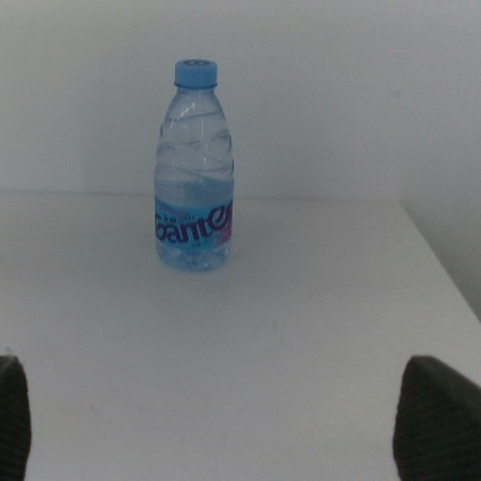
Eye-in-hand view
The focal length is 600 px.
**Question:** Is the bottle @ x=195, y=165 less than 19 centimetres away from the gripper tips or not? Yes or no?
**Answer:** No

